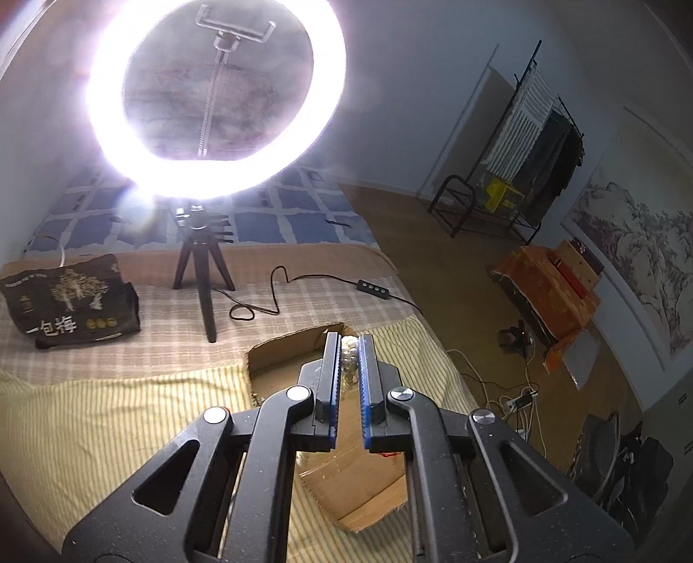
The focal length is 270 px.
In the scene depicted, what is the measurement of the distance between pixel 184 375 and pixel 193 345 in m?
0.06

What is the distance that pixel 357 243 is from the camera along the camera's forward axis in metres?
0.71

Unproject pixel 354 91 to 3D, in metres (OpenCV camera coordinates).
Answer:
(0.041, -1.088, 1.330)

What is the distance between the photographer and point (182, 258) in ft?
1.13

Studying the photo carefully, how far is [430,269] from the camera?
4.559ft

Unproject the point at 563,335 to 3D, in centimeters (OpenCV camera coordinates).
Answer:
(125.4, 36.4, 114.6)

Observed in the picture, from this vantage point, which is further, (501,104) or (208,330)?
(501,104)

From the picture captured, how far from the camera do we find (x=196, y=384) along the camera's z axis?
0.969 feet

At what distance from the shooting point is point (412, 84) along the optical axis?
4.568 feet

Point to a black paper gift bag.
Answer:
(72,299)

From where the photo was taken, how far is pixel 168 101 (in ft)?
0.55

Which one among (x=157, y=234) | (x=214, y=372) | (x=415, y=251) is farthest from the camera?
(x=415, y=251)

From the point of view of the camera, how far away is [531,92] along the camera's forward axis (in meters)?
1.20

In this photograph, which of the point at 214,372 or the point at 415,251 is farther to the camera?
the point at 415,251

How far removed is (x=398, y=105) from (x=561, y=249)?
58.86 inches

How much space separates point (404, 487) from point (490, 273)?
164.9 centimetres

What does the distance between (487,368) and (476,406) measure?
64.7 cm

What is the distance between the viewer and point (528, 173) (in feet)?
5.78
